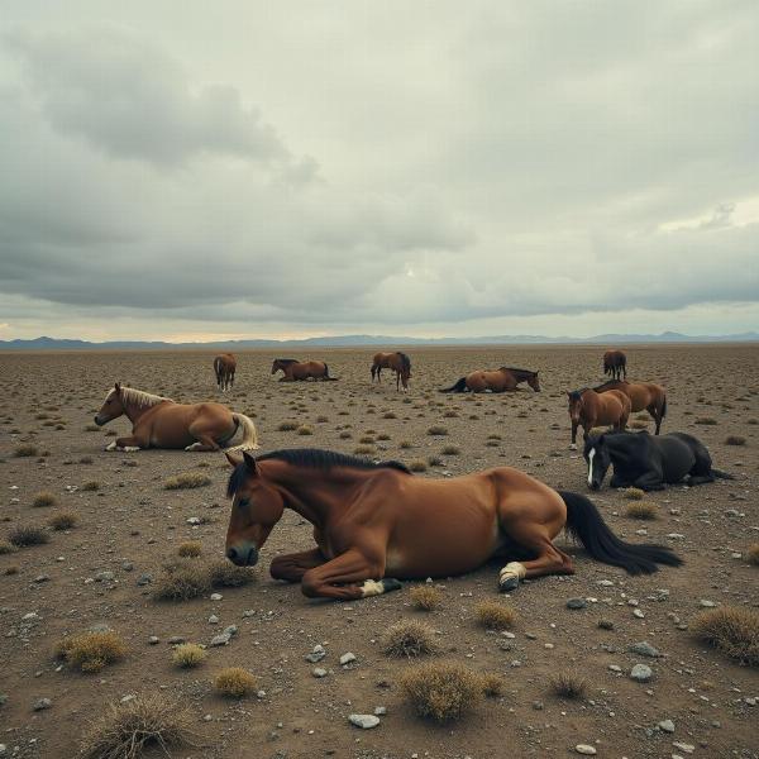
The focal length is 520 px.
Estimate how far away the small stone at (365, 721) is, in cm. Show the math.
Endpoints: (348, 720), (380, 722)
Real size ≈ 24.2 cm
Size in pixels = √((380 − 348)² + (722 − 720)²) = 32 px
Depth = focal length × real size / size in pixels = 520 × 24.2 / 32 = 393.2 cm
